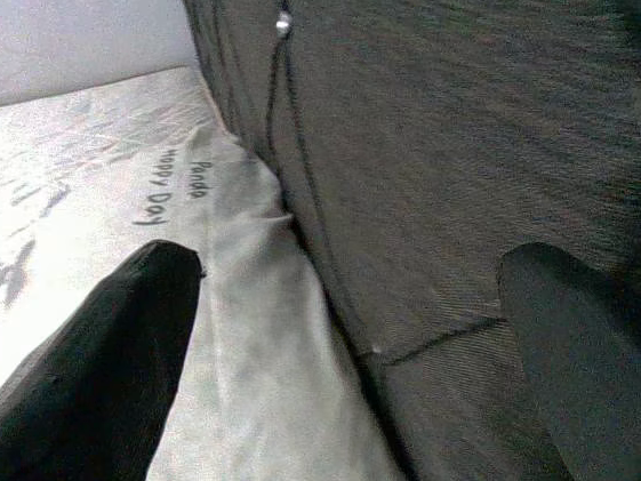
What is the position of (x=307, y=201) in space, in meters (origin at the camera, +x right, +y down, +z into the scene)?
(-0.010, -0.031, 0.373)

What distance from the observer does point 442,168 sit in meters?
0.15

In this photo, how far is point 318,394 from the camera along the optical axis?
297 mm

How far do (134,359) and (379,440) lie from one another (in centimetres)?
25.1

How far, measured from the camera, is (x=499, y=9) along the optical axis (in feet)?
0.36

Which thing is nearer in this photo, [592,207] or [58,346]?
[58,346]

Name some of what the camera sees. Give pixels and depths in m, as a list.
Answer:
- pillow (234,338): 0.325 m
- headboard (439,134): 0.152 m

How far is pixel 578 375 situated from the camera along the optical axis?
3.02 inches

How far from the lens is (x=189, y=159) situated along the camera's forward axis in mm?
529

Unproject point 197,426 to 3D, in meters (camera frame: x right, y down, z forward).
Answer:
(-0.075, 0.113, 0.282)

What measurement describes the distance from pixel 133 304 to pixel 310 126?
0.24 meters

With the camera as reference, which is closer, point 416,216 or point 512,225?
point 512,225

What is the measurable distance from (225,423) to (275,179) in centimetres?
30.7

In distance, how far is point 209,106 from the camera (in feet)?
3.41

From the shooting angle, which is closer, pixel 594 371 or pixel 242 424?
pixel 594 371

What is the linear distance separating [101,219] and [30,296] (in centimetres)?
9.5

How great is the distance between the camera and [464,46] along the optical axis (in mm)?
127

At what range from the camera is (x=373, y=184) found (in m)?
0.22
